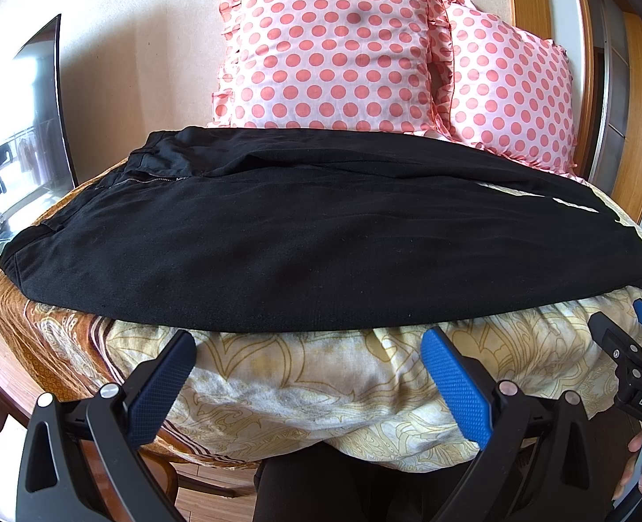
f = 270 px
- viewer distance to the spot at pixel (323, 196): 23.0 centimeters
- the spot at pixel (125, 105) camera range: 52.9 centimeters
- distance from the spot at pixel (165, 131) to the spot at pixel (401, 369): 55.8 centimeters
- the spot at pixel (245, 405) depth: 11.4 centimeters
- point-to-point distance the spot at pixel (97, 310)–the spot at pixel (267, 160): 22.4 centimeters
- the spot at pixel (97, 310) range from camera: 10.7 centimeters
